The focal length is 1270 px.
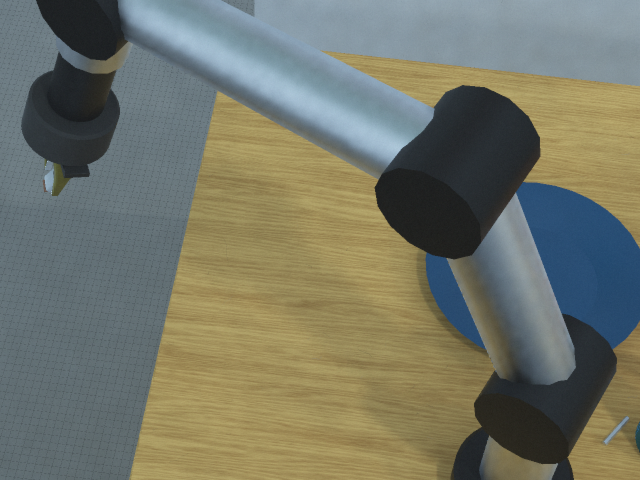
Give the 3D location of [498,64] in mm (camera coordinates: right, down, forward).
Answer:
(255, -251, 1810)

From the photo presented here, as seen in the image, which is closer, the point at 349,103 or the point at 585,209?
the point at 349,103

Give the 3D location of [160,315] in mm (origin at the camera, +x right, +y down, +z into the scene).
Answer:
(-265, 125, 2106)

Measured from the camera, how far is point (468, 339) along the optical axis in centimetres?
124.0

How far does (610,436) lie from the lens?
1.178 metres

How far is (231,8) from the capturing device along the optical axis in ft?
3.123

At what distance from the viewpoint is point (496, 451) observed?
1.054m

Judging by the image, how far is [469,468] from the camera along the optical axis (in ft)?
3.677

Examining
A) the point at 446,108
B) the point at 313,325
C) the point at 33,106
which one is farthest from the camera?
the point at 313,325

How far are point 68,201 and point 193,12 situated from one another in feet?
4.404

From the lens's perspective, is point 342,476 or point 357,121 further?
point 342,476

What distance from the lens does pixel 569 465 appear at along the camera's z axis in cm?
112.8

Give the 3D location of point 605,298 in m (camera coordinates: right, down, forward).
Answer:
(0.285, 0.058, 1.266)

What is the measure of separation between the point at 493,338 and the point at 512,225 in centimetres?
10.1

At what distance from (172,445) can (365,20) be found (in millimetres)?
811

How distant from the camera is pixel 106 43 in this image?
998 millimetres

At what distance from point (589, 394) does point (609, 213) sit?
1.273 ft

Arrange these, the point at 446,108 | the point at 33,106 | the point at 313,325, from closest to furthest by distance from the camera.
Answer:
1. the point at 446,108
2. the point at 33,106
3. the point at 313,325

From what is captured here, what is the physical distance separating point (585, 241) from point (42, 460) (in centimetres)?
100.5

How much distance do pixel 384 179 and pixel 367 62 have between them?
2.078ft

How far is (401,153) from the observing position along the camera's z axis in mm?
845

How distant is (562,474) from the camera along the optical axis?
1.120m

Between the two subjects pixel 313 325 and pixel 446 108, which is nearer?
pixel 446 108
